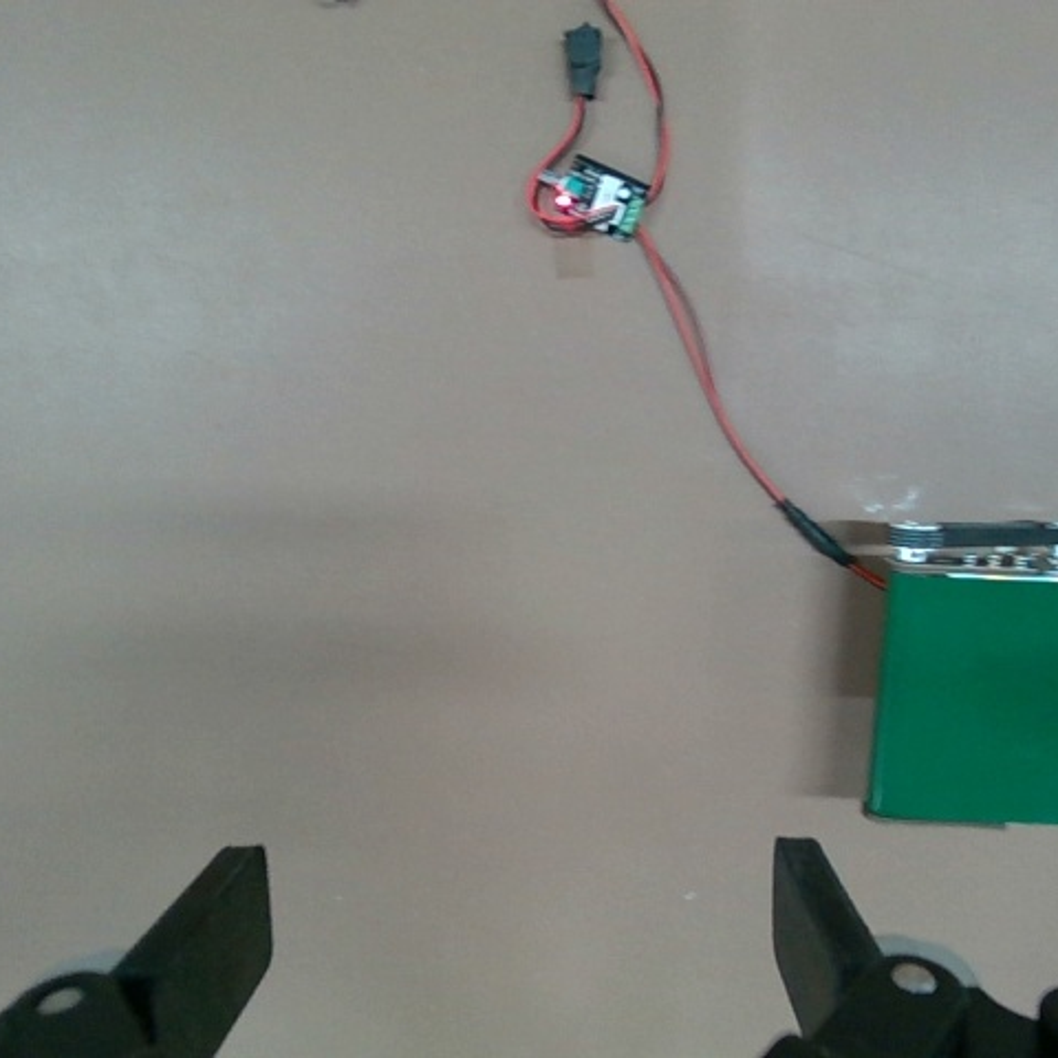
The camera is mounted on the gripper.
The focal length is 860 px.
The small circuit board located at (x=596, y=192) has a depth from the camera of 504 millimetres.
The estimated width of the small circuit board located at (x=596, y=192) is 32 millimetres.
